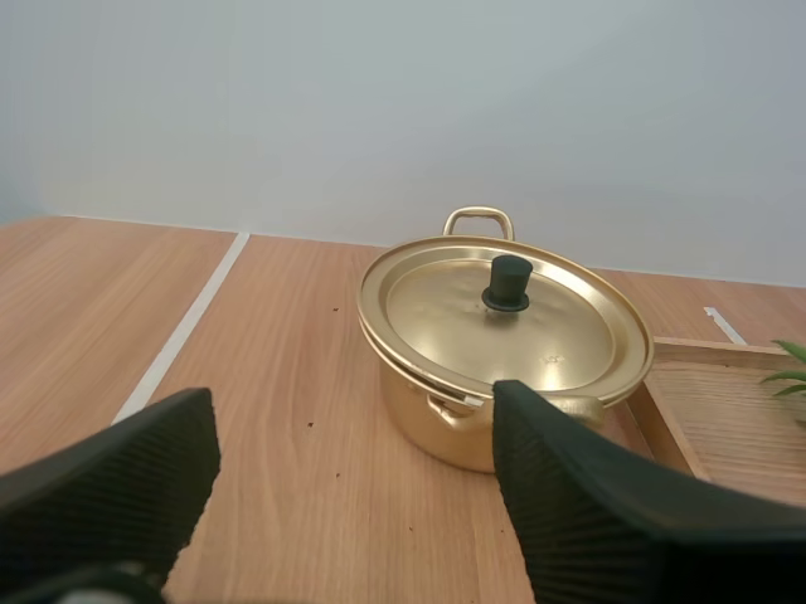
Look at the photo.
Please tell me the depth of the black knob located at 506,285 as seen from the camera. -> The black knob located at 506,285 sits about 26.9cm away.
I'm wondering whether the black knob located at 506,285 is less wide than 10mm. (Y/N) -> N
